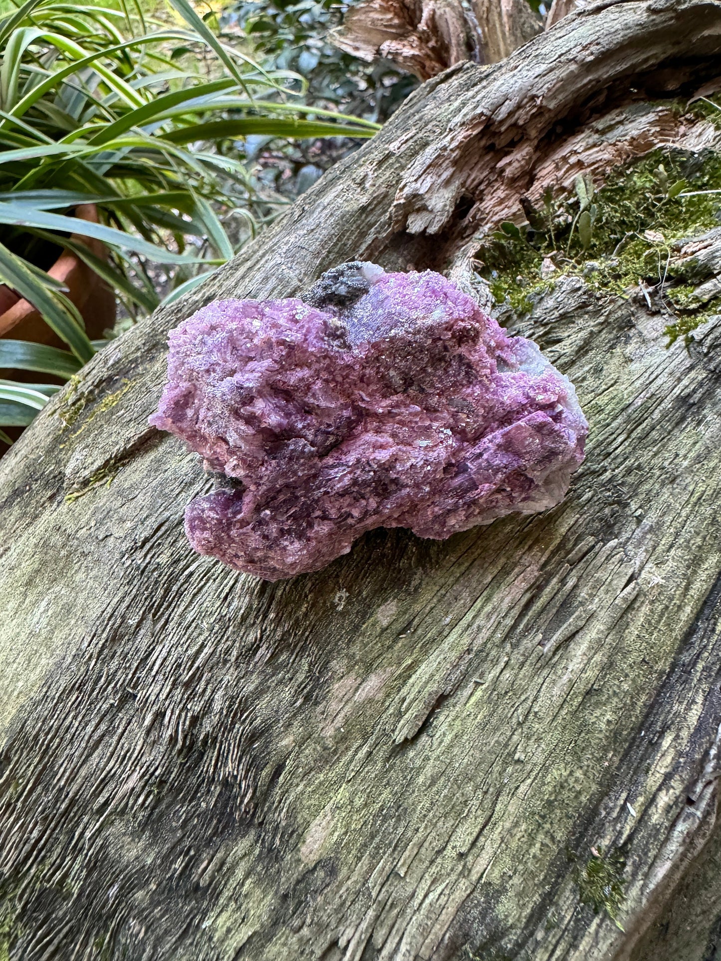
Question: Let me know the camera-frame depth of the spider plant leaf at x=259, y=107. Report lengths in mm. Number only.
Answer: 452

